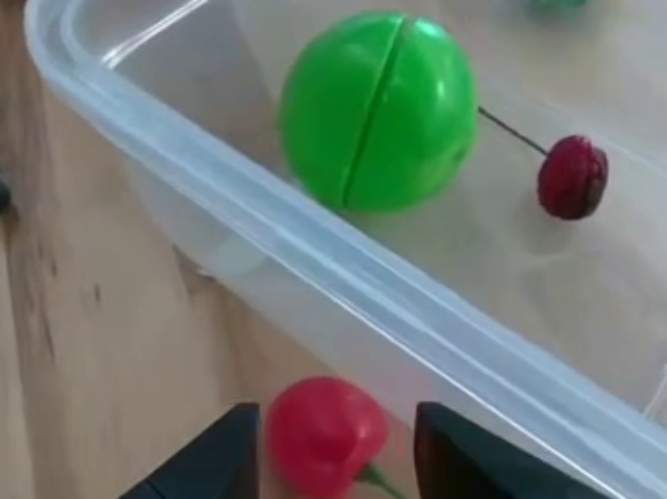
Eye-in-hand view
Width of the small red berry @ x=571, y=177 please.
1.9 cm
Could you tell me how far apart the red cherry @ x=325, y=422 and the small red berry @ x=571, y=177 really are?
1. 15.9 cm 2. 7.2 cm 3. 23.7 cm 4. 10.7 cm
4
Looking at this photo, is the small red berry @ x=571, y=177 or the green fruit @ x=379, y=98 farther from where the picture was taken?
1. the green fruit 2. the small red berry
2
Jaw opening for the red cherry @ x=325, y=422?
2.4 cm
